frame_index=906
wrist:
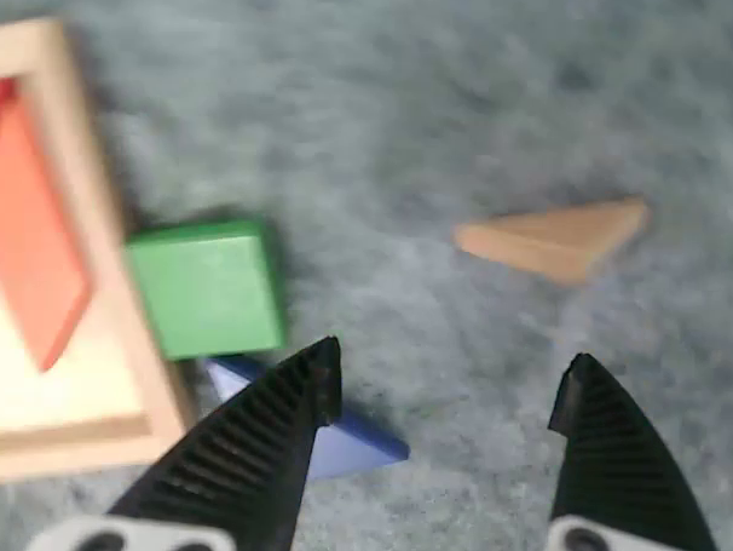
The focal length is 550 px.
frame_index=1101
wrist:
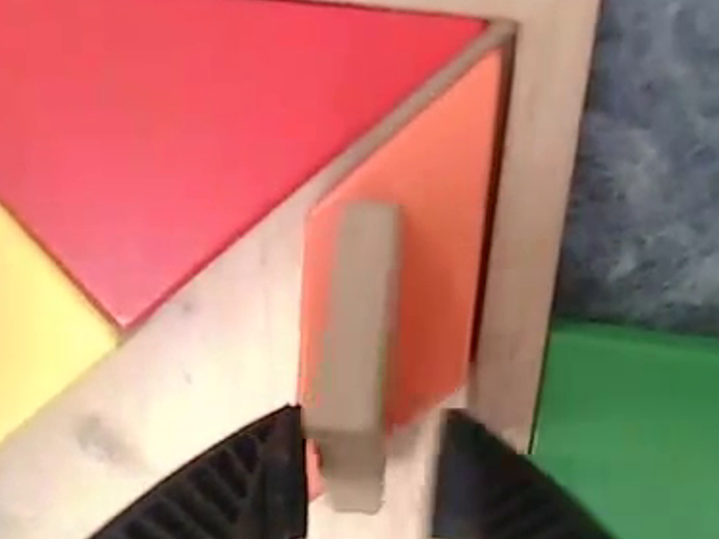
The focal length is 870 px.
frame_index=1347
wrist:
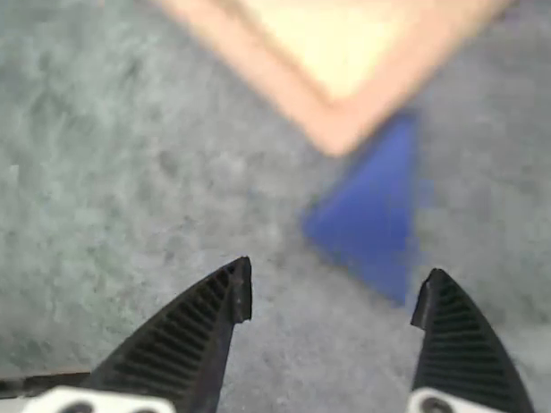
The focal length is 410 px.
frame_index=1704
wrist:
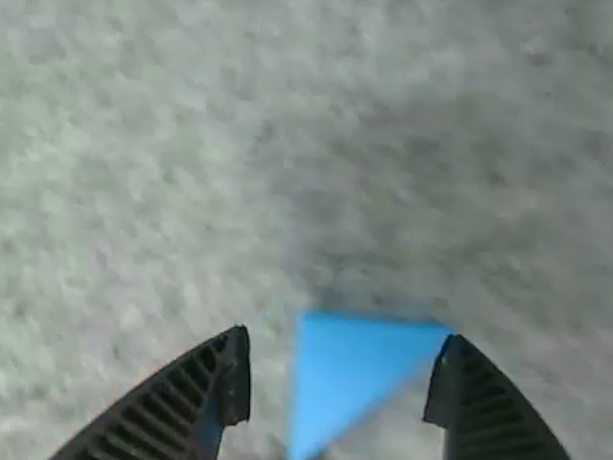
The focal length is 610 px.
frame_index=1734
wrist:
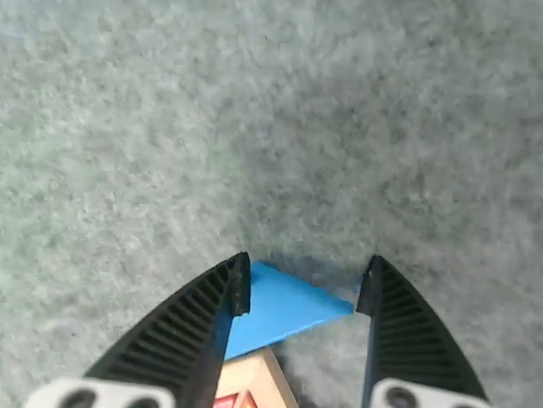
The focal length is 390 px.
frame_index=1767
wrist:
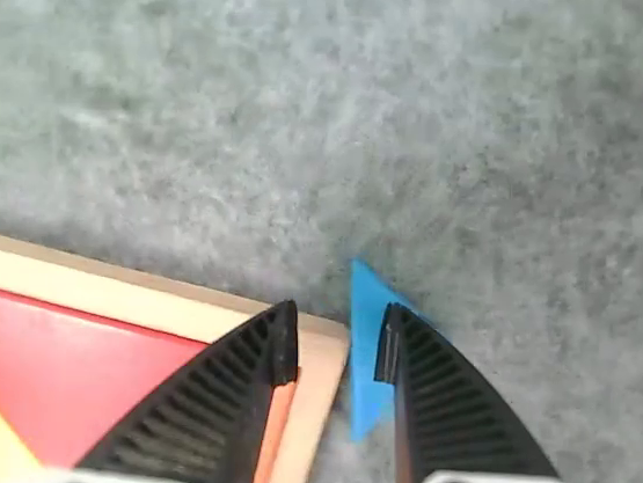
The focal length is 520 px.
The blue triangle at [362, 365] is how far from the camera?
roughly 5.3 inches
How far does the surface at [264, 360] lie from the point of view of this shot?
roughly 4.2 inches
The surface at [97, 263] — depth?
roughly 5.1 inches
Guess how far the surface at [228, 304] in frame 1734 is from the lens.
roughly 4.2 inches
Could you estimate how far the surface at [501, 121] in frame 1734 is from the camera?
roughly 4.2 inches
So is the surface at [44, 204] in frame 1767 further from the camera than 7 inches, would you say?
no
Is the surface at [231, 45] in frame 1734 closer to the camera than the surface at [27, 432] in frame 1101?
yes
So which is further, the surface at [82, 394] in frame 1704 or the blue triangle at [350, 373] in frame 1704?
the surface at [82, 394] in frame 1704
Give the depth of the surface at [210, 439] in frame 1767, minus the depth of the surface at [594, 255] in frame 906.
-1.5 inches
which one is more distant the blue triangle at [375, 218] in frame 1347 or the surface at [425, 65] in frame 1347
the blue triangle at [375, 218] in frame 1347
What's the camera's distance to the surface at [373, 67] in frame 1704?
roughly 5.4 inches
